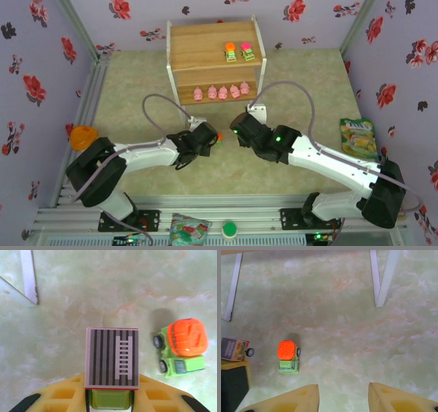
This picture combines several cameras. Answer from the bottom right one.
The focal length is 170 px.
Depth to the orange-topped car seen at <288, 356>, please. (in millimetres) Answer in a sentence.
Measured from the camera, the orange-topped car seen at <288, 356> is 242 millimeters away.
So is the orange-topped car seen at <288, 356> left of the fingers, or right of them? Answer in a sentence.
To line up with the orange-topped car seen at <288, 356>, the gripper must shift left.
